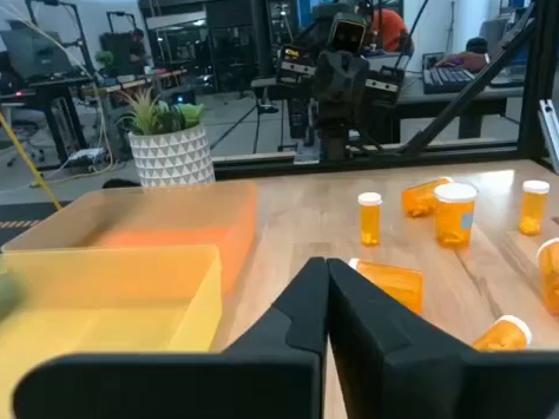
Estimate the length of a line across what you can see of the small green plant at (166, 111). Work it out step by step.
Actual size ≈ 12.0 cm
Opposite edges: (130, 111), (202, 111)
Size in the image = 202 - 130 = 72 px
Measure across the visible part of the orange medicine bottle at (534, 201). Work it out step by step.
Actual size ≈ 6.6 cm
Opposite edges: (531, 235), (536, 181)
Size in the image = √((536 - 531)² + (235 - 181)²) = 54 px
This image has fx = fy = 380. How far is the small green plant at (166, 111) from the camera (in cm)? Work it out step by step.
Depth = focal length · actual size / size in the image = 380 · 12.0 / 72 = 63.3 cm
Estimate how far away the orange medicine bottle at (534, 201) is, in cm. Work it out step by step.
Depth = focal length · actual size / size in the image = 380 · 6.6 / 54 = 46.4 cm
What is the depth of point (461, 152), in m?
0.72
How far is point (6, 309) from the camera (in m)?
0.40
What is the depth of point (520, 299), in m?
0.35
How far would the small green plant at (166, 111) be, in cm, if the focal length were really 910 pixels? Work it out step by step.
Depth = focal length · actual size / size in the image = 910 · 12.0 / 72 = 151.7 cm
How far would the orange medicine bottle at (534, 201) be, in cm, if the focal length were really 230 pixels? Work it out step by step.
Depth = focal length · actual size / size in the image = 230 · 6.6 / 54 = 28.1 cm
